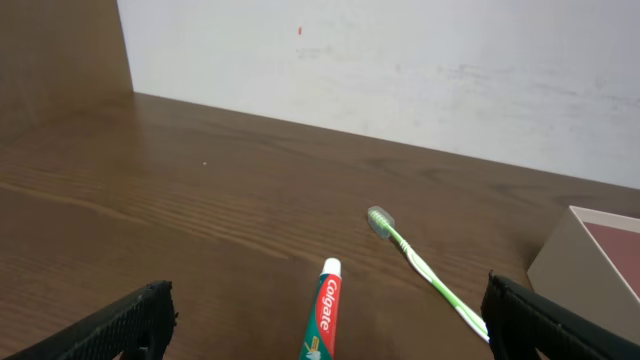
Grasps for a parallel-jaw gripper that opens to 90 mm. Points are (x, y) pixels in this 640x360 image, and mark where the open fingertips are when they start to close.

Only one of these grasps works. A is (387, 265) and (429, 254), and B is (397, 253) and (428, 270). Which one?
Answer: A

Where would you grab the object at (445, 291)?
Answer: [[382, 251], [409, 239]]

